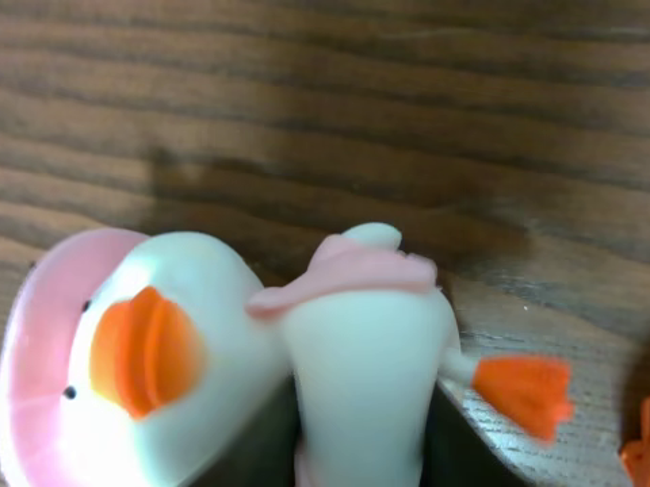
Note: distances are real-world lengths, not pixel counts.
Prompt: What is the direct line distance between the spot at pixel 179,84 and the spot at pixel 174,303?
Response: roughly 5.9 cm

Prompt: How far does the spot at pixel 626,137 lie from the point of view of this shot?
Response: roughly 9.4 cm

Prompt: Please verify whether the lens is less than 5 cm from the spot at pixel 565,359.
Response: no

Prompt: Could you estimate how far the spot at pixel 351,45 is from the camera?
Response: roughly 10.2 cm

Prompt: Which one is more in the foreground, the spot at pixel 174,303 or the spot at pixel 198,229?
Response: the spot at pixel 174,303

Prompt: What's the camera depth reading for the spot at pixel 396,203?
Response: roughly 10.8 cm

